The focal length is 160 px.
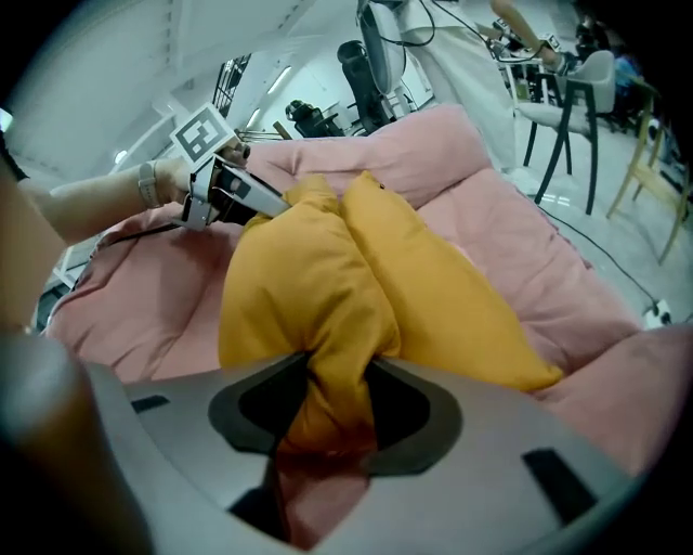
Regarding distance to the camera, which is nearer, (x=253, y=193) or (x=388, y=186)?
(x=253, y=193)

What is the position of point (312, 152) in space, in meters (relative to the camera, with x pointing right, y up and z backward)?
(-0.052, 0.248, -0.278)

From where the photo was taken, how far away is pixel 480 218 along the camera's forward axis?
0.761ft

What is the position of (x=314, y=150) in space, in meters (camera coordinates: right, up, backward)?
(-0.048, 0.252, -0.277)

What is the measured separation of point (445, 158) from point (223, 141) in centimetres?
34.4

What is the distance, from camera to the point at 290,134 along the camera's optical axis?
11.522 ft

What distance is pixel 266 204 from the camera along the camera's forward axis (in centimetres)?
17.3

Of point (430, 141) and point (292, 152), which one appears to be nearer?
point (430, 141)

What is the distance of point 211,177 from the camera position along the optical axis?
0.139m

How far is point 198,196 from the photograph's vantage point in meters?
0.147

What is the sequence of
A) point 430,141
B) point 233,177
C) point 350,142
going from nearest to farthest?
point 233,177 < point 430,141 < point 350,142

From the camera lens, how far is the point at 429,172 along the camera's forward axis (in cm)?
24.5

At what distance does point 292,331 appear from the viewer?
0.333 ft

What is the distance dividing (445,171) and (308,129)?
2.874 m

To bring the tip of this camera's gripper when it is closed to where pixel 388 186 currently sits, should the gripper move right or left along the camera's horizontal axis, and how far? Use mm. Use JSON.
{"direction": "right", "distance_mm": 99}

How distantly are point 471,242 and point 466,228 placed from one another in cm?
2.8

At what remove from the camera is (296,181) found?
0.990 feet

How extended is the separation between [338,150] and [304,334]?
1.087ft

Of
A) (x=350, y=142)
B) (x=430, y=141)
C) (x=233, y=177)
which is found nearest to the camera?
(x=233, y=177)

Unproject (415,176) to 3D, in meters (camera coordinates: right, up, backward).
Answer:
(0.139, 0.182, -0.253)

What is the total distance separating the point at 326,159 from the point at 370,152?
0.086 metres

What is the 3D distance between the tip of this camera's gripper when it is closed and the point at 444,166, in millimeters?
347

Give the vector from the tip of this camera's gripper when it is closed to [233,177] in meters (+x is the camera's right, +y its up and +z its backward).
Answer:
(-0.114, 0.167, -0.045)

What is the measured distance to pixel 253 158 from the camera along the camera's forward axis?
271mm

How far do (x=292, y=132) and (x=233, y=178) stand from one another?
5.165m
